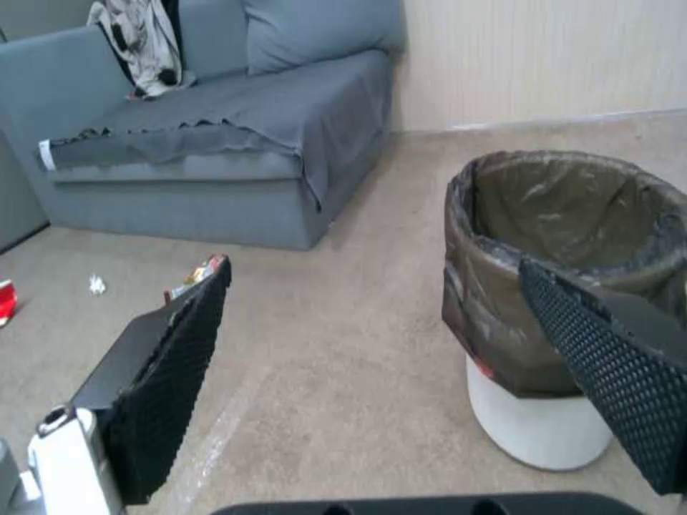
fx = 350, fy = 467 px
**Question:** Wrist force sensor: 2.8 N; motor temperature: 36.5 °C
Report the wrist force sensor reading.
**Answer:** The wrist force sensor reads 2.8 N.

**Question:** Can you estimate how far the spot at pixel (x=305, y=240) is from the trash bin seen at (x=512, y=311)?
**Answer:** around 70.1 cm

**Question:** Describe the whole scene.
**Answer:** A gripper with dark, textured fingers is held above a beige floor in a room with a pale wall. A white bin with a dark plastic liner stands on the right, and a blue-grey sofa with a pillow and a crumpled cloth is at the back left. A few small pieces of what looks like litter lie on the floor to the left.

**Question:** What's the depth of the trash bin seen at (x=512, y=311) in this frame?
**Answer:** around 39.3 cm

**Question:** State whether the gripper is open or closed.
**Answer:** Open

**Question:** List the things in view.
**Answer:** Sofa, pillow, cloth, lined bin, small litter-like items, gripper fingers

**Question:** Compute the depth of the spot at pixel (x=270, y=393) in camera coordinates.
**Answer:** around 65.5 cm

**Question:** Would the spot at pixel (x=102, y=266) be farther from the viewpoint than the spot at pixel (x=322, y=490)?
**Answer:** yes

